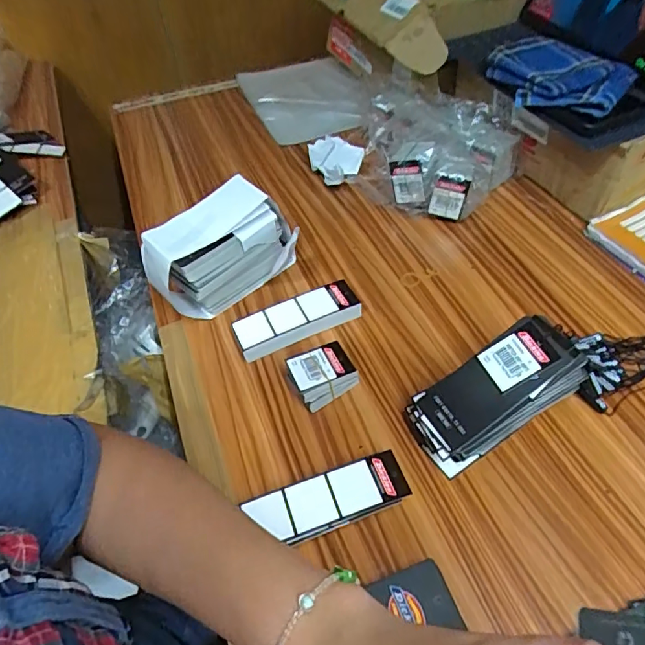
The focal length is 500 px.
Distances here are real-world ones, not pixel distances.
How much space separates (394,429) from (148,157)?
23.93 inches

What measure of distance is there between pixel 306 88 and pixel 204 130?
227 mm

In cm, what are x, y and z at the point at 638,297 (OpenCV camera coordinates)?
(30.5, -2.4, 48.6)

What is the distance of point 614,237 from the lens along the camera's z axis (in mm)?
534

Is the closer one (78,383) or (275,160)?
(78,383)

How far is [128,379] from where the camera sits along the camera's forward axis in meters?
0.51

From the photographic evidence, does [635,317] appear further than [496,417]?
Yes

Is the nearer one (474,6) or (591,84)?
(591,84)

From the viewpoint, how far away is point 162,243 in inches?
17.80

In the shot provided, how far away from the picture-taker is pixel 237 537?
261 mm

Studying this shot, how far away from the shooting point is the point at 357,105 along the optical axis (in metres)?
0.76

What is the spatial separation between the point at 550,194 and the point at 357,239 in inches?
9.49

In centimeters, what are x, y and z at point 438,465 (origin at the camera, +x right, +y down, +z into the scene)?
(9.0, 11.1, 38.9)

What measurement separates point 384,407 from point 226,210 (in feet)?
0.74

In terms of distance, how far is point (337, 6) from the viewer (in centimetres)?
72.2

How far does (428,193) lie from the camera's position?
555 millimetres

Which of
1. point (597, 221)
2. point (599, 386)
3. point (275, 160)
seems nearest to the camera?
point (599, 386)

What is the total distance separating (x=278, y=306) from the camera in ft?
1.58

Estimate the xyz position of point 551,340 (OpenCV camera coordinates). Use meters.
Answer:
(0.171, 0.013, 0.376)

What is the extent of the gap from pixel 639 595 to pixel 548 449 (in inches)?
4.22

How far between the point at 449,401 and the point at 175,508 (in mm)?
212

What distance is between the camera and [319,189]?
0.64 m

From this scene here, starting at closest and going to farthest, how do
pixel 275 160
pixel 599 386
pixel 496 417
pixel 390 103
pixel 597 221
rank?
pixel 496 417
pixel 599 386
pixel 597 221
pixel 390 103
pixel 275 160
